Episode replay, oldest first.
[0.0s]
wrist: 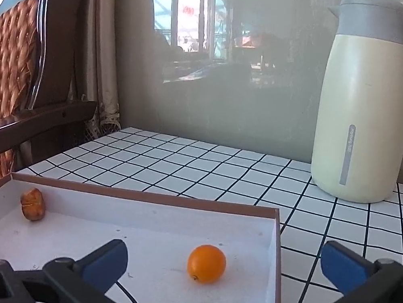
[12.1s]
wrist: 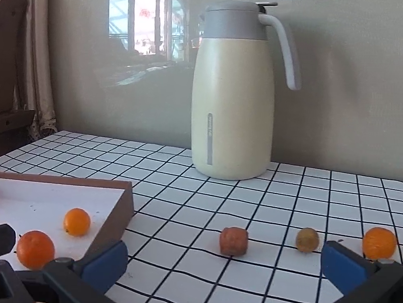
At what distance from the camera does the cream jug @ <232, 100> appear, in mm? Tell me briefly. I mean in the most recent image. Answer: Roughly 422 millimeters.
